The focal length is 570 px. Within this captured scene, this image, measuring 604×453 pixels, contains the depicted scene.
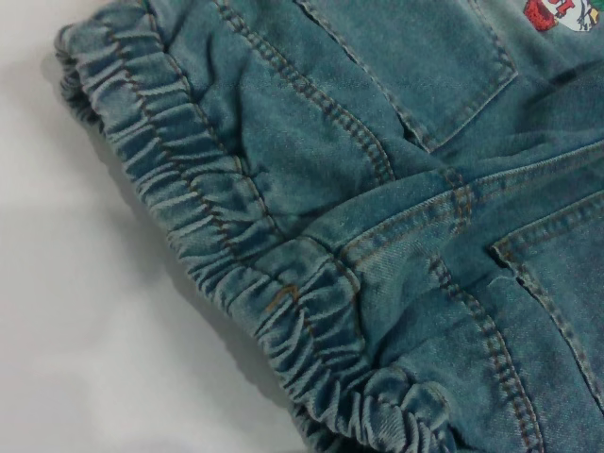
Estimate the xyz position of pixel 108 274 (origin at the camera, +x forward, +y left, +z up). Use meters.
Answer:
(0.251, 0.081, -0.019)

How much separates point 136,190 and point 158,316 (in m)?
0.057

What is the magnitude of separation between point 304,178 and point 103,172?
93 mm

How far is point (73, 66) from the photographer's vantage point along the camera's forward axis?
255 millimetres

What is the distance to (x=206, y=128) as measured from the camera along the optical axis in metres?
0.271

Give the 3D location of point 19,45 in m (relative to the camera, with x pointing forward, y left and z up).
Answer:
(0.261, 0.124, 0.083)

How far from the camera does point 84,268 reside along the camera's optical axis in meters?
0.248

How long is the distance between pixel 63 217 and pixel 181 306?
64mm

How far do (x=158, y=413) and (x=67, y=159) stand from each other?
11.8 centimetres

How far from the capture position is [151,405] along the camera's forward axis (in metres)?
0.242

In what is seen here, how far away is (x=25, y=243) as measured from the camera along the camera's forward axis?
0.793ft

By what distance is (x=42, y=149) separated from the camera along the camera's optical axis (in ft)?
0.835

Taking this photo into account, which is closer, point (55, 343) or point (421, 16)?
point (55, 343)

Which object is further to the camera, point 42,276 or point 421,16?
point 421,16

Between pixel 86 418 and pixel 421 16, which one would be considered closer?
pixel 86 418

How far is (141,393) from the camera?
0.793 ft

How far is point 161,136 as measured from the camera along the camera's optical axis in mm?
258

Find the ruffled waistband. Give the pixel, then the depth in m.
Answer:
(189, 217), 0.255 m
